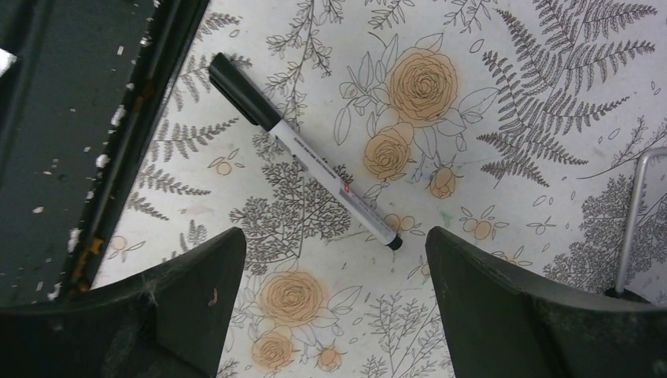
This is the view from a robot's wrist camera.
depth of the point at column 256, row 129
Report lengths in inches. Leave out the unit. 7.1
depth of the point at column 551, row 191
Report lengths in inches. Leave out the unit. 8.5
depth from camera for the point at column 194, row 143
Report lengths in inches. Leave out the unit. 7.0
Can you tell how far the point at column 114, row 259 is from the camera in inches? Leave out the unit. 7.5
